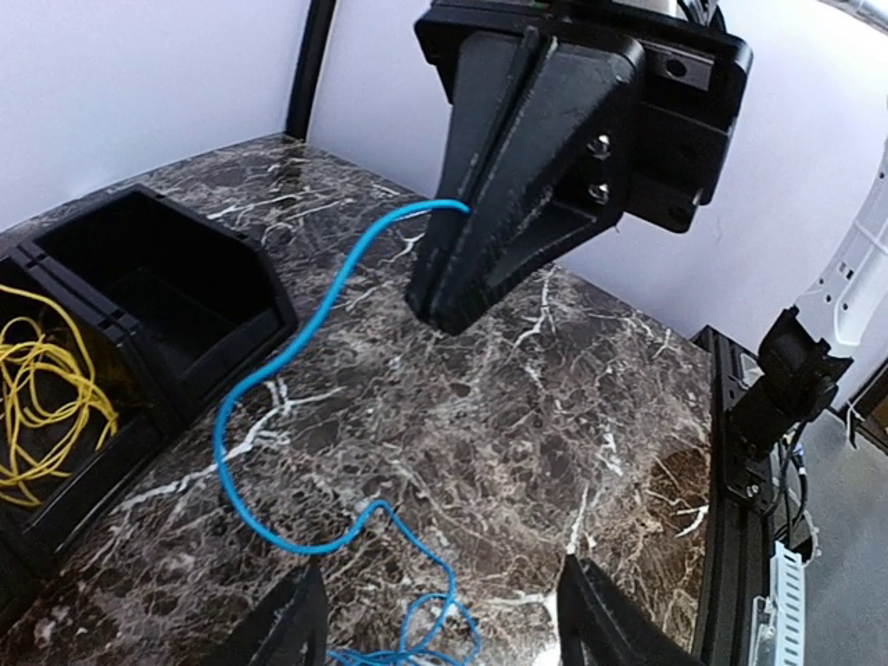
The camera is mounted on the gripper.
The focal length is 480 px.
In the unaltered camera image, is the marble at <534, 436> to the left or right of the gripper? Right
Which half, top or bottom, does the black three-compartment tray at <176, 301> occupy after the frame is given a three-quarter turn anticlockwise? Top
